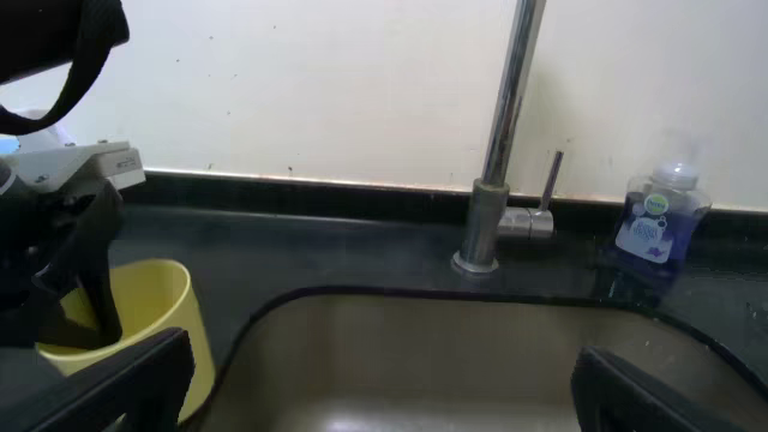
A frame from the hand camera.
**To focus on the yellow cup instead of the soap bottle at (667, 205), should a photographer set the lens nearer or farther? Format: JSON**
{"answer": "nearer"}

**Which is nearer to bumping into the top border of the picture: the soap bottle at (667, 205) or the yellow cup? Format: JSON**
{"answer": "the soap bottle"}

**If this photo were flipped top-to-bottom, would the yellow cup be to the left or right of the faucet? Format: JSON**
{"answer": "left"}

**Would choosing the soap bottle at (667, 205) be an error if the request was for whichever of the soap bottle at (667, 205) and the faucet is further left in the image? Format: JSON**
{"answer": "yes"}

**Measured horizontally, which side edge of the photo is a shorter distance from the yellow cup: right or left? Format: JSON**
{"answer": "left"}

